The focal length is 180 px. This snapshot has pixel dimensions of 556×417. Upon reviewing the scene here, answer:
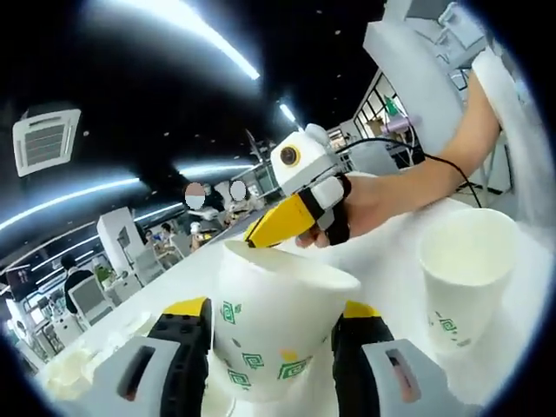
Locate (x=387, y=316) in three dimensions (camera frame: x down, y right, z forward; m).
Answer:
(0.091, 0.104, 0.128)

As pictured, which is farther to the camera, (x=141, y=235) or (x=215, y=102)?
(x=141, y=235)

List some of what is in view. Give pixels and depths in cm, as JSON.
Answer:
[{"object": "paper cup", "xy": [276, 327], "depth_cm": 7.2}, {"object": "table", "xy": [391, 261], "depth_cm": 20.4}]

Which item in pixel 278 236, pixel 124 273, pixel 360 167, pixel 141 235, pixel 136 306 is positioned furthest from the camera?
pixel 141 235

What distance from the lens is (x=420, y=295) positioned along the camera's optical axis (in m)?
0.12

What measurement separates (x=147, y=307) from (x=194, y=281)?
190mm

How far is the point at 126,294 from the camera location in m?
1.82

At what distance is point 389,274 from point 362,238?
0.13 meters

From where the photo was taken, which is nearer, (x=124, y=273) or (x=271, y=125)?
(x=124, y=273)

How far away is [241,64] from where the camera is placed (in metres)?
1.75

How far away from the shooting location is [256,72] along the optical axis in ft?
6.74

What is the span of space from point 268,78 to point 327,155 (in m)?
3.30

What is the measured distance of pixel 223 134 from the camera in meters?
3.85

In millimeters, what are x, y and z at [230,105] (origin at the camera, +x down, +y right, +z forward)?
(-2087, -834, 2898)

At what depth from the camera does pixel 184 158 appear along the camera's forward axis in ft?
13.11

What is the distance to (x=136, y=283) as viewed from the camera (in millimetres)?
2067

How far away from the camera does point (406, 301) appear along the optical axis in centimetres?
13.0

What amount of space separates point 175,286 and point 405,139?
314.6 cm
